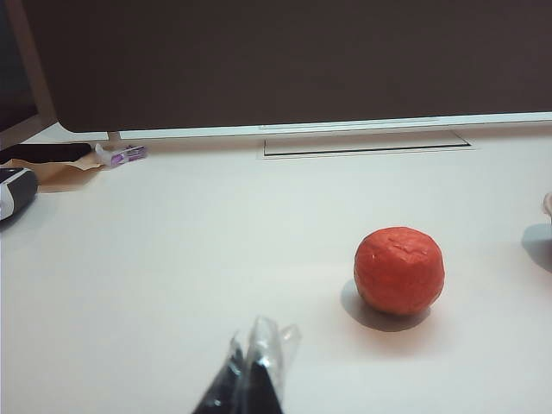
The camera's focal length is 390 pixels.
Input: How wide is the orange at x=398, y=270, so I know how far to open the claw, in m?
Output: Roughly 0.071 m.
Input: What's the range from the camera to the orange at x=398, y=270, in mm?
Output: Roughly 299 mm.
